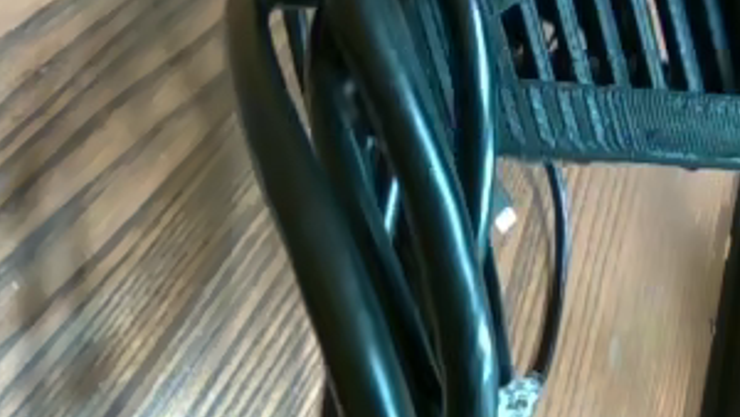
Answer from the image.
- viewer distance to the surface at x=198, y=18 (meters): 0.189
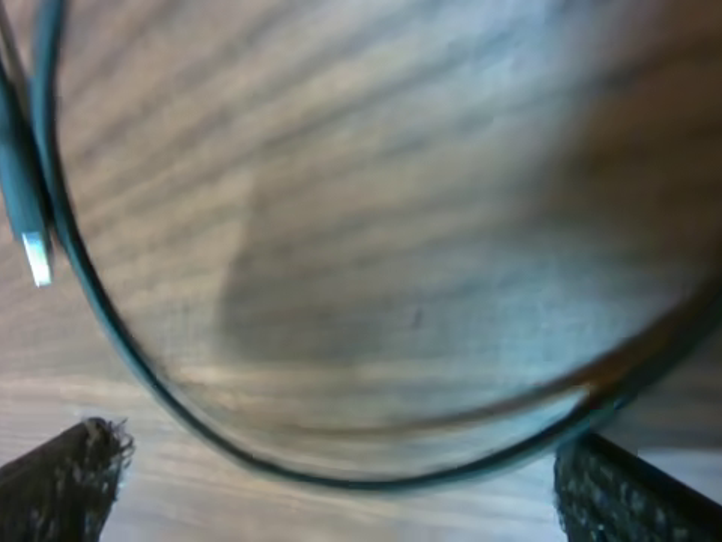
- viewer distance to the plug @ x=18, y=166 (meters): 0.118
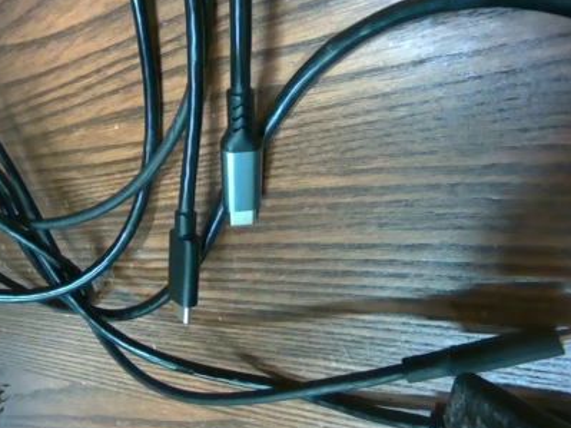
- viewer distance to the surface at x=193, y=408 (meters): 0.191
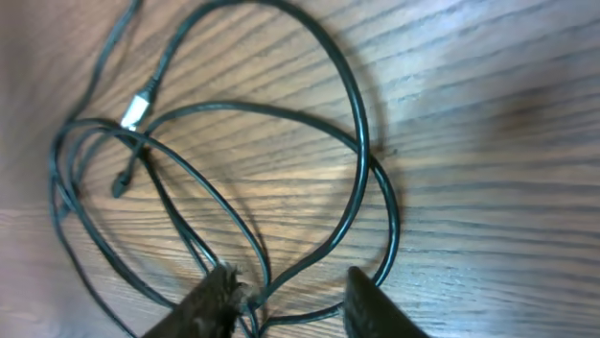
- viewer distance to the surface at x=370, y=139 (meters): 0.142
